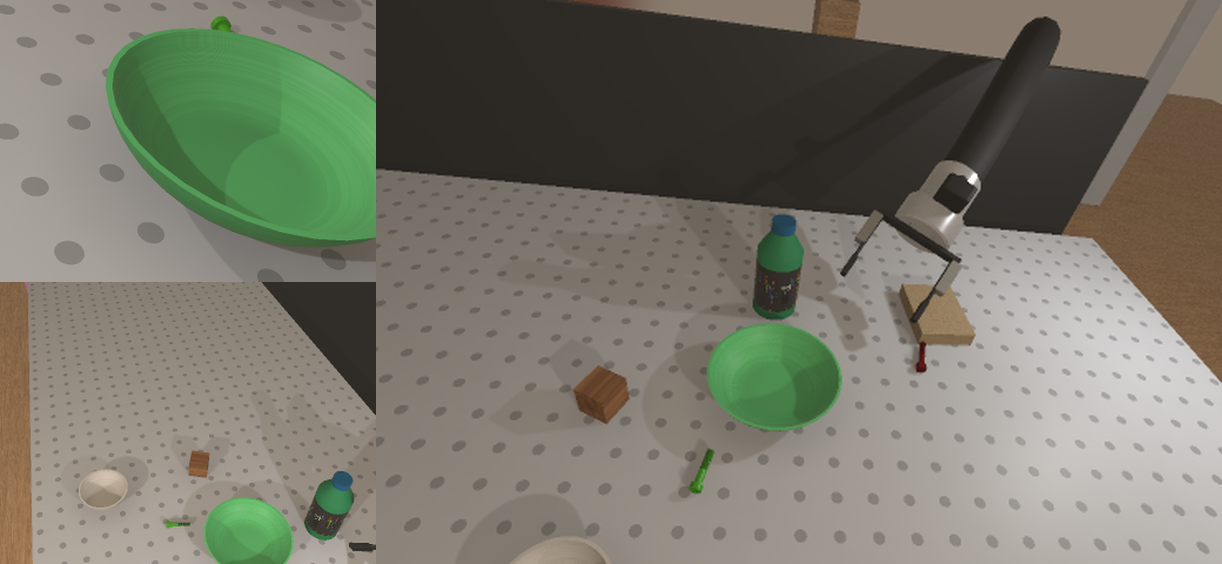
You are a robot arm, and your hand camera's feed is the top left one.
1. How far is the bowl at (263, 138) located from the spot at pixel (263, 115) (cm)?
1.8
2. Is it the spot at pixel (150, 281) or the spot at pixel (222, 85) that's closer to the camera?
spot at pixel (150, 281)
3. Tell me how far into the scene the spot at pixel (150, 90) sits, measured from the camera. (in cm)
30.8
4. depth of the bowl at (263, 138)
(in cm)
32.5
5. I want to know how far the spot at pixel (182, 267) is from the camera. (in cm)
24.5
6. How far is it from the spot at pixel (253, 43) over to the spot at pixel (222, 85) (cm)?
3.0
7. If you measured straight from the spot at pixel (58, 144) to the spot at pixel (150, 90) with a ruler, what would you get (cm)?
5.6
